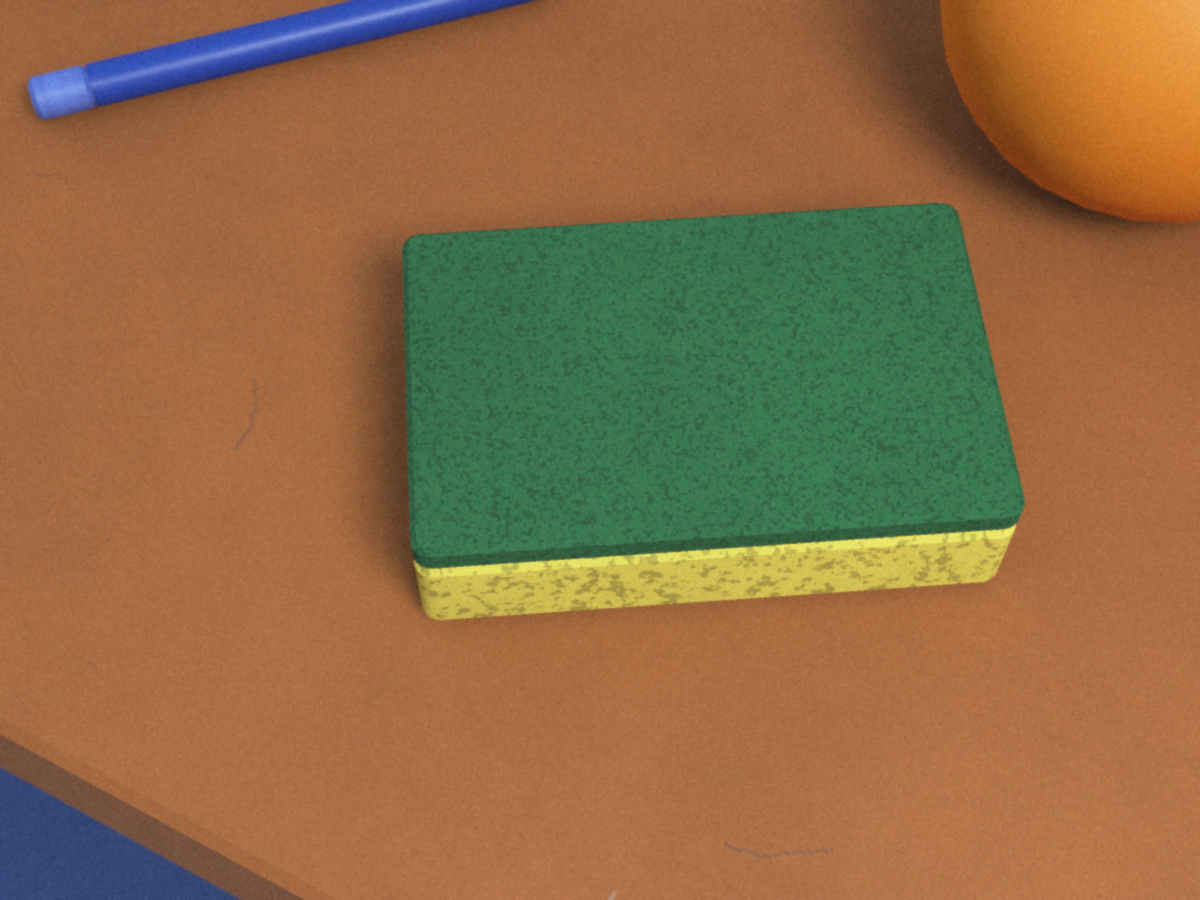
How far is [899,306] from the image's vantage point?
0.983 ft

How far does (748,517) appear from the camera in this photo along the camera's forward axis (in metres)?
0.279

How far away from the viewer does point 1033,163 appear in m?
0.316

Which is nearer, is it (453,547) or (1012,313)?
(453,547)

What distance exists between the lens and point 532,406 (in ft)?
0.949

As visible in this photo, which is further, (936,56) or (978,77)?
(936,56)

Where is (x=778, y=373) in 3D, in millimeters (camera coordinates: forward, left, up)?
(293, -29, 13)

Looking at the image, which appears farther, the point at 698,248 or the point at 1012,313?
the point at 1012,313

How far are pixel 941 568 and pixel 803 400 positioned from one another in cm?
3.6

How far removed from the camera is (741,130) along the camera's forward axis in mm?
353

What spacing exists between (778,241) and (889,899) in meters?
0.111

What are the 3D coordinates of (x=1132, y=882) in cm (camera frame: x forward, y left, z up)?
(27.5, -8.2, -6.7)

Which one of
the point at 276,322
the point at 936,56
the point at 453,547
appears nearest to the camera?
the point at 453,547

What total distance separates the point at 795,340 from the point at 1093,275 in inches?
2.88

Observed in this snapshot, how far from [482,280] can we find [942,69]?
0.386 ft

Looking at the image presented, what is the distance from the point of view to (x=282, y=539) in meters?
0.305

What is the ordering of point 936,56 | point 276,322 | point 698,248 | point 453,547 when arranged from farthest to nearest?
point 936,56 > point 276,322 > point 698,248 > point 453,547

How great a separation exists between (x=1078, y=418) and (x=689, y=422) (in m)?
0.078

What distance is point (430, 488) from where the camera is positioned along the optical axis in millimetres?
281

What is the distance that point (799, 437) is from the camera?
0.940 feet

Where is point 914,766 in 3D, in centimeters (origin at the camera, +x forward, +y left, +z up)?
(28.5, -5.0, -5.1)

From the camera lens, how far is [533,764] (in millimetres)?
285
